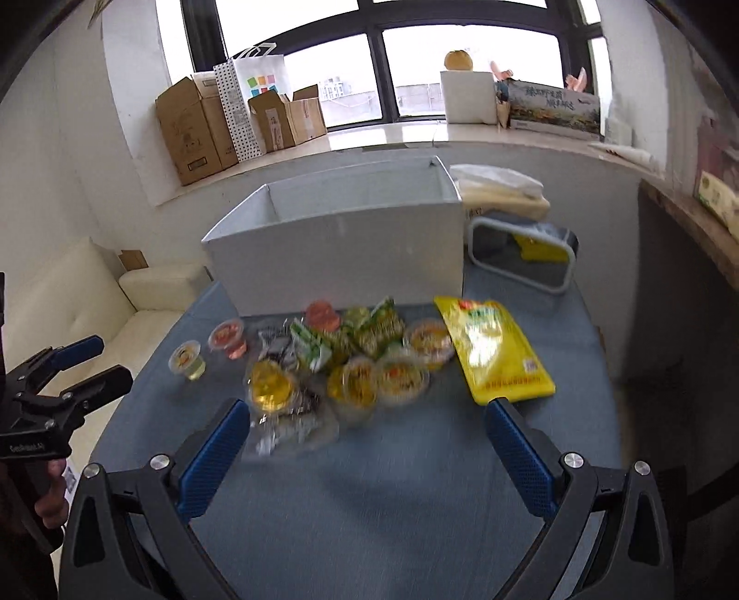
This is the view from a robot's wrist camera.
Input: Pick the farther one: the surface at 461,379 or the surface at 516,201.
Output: Of the pair the surface at 461,379 and the surface at 516,201, the one farther out is the surface at 516,201.
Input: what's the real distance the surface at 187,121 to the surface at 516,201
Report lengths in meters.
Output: The estimated distance from the surface at 516,201 to the surface at 187,121 is 0.981 m.
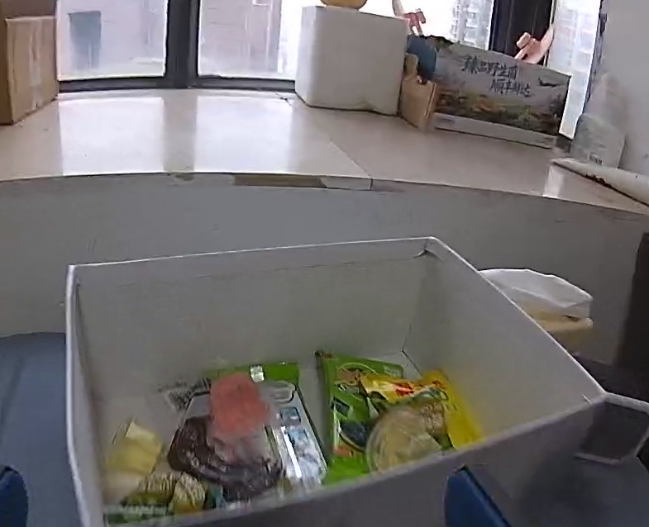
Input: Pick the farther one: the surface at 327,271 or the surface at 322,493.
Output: Of the pair the surface at 327,271 and the surface at 322,493, the one farther out is the surface at 327,271.
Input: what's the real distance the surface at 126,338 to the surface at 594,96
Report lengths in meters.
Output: The estimated distance from the surface at 594,96 to the surface at 126,338 is 0.863 m.
